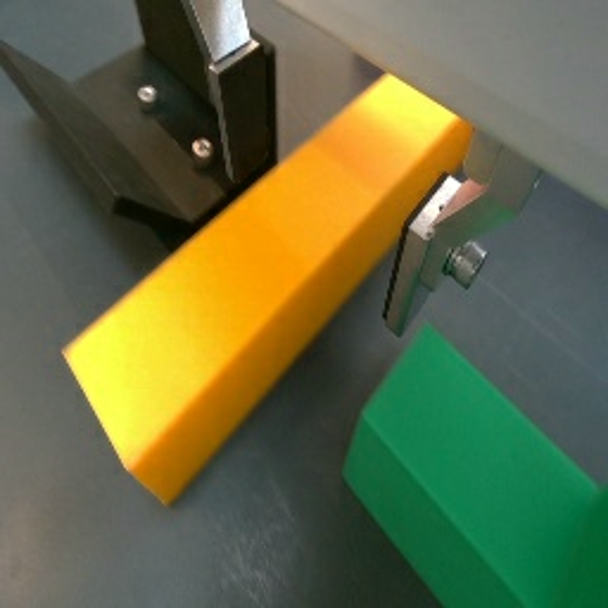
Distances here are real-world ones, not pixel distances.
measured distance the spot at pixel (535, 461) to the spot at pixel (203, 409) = 89 mm
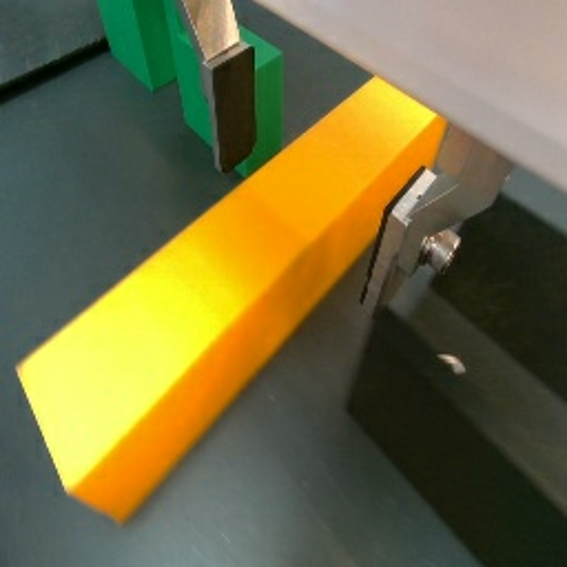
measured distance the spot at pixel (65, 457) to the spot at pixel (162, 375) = 29 mm
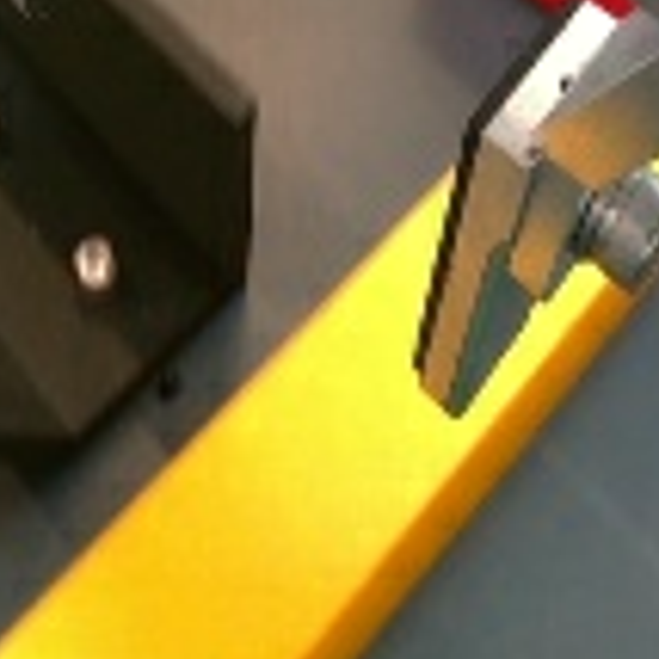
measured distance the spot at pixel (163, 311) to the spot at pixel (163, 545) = 69 mm
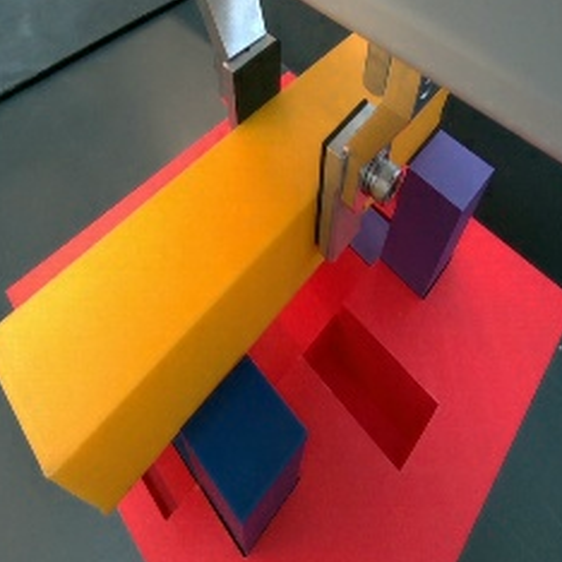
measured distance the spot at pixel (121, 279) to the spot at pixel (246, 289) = 35 mm
